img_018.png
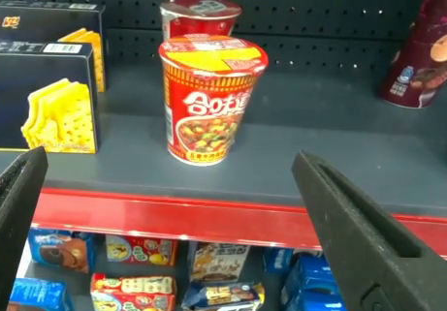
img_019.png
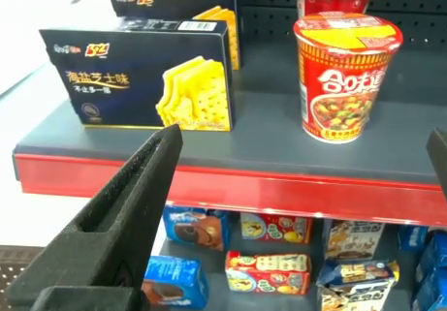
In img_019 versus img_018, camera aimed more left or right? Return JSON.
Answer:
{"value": "left"}
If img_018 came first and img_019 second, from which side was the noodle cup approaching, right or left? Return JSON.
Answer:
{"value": "left"}
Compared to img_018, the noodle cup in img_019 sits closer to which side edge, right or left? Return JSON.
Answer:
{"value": "right"}
